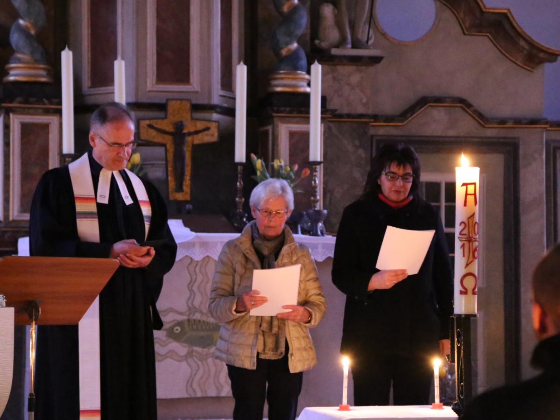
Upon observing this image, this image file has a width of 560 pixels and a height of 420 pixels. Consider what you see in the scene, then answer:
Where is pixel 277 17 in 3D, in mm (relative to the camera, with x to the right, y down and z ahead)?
(-22, -1502, 7036)

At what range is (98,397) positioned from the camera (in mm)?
3760

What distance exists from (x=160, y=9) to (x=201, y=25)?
316 mm

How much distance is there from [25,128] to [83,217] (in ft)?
8.76

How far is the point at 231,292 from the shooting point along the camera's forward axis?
403 cm

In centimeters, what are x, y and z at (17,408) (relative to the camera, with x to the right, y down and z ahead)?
(-185, 140, 629)

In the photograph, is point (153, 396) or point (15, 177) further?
point (15, 177)

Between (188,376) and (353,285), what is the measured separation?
1.79 m

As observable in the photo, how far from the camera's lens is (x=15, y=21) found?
21.2 feet

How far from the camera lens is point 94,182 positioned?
3938mm

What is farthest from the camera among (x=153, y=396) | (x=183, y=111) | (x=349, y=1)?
(x=349, y=1)

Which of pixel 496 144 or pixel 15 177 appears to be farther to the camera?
pixel 496 144

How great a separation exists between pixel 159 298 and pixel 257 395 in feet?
5.08

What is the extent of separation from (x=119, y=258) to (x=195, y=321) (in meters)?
1.79

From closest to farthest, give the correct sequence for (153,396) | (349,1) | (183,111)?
(153,396)
(183,111)
(349,1)

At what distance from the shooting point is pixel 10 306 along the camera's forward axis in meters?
3.17

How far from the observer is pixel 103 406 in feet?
12.5

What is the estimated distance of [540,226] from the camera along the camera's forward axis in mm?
7968

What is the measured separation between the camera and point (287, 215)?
4018 millimetres

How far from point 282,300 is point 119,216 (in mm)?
813

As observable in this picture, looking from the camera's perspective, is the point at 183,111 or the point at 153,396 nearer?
the point at 153,396

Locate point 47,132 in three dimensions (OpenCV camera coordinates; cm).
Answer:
(-165, -55, 636)

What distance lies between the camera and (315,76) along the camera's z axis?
18.9ft
